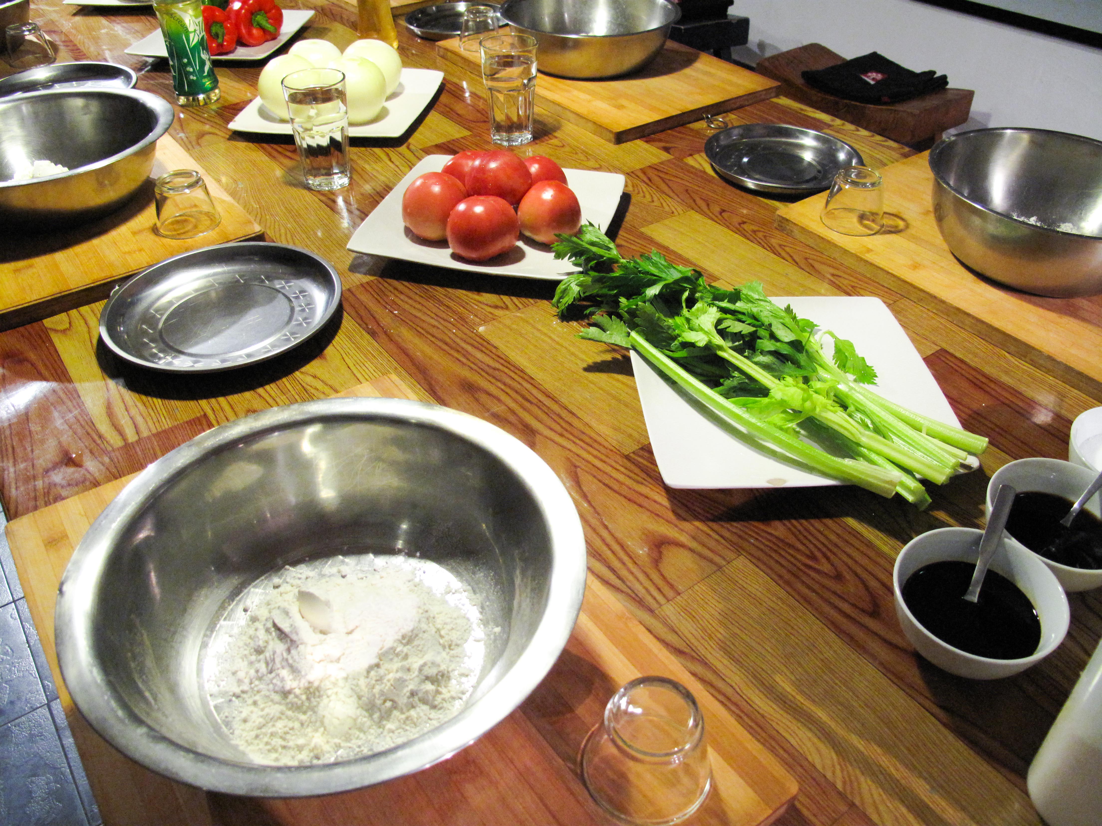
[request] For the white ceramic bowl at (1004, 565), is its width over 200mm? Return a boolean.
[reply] False
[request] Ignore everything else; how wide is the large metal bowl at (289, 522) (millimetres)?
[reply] 310
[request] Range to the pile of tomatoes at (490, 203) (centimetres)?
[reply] 93.7
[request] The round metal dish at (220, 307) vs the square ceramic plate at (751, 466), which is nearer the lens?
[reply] square ceramic plate
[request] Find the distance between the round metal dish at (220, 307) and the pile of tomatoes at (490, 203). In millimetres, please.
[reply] 252
